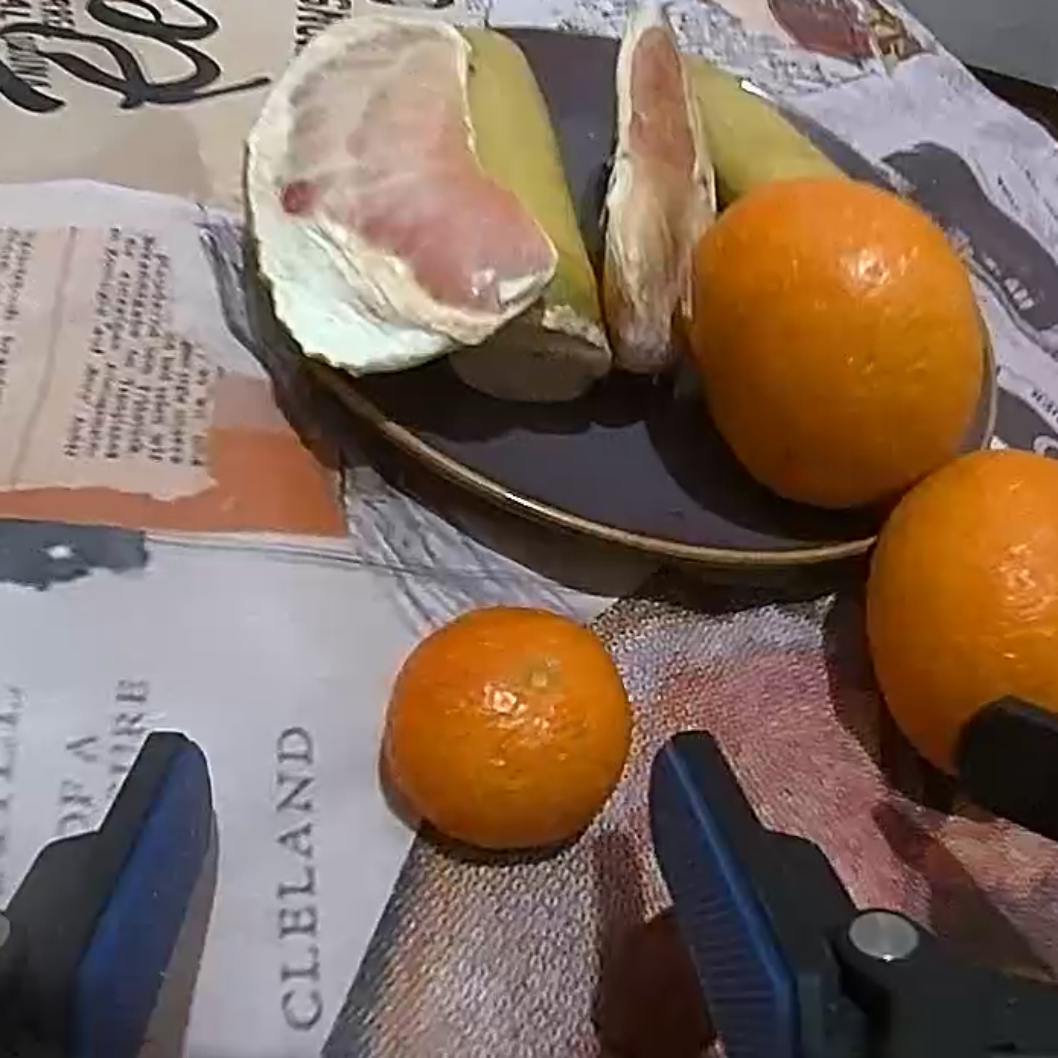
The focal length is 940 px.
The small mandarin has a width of 3.6 centimetres.
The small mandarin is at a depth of 12.6 centimetres.
